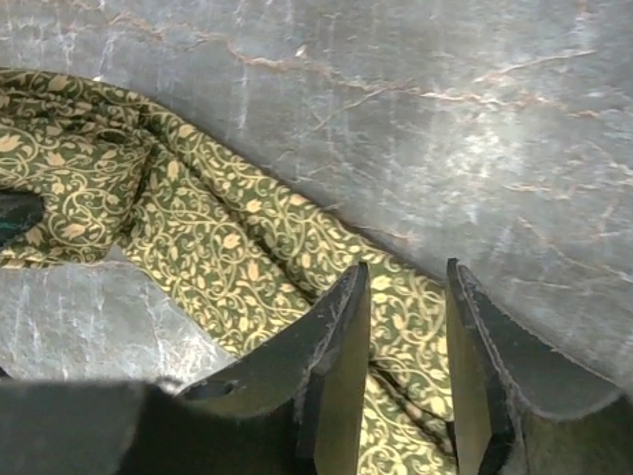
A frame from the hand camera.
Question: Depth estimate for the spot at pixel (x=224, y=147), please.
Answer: 9.4 in

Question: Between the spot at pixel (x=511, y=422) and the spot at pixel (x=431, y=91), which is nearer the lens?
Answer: The spot at pixel (x=511, y=422)

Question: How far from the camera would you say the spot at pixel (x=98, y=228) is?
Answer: 9.4 in

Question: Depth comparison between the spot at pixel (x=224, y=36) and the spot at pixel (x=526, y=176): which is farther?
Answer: The spot at pixel (x=224, y=36)

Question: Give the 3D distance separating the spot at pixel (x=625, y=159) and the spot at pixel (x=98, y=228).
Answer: 7.4 in

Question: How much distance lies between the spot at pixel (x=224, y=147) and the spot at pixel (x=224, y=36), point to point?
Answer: 1.7 in

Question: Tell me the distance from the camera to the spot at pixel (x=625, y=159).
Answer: 6.2 in

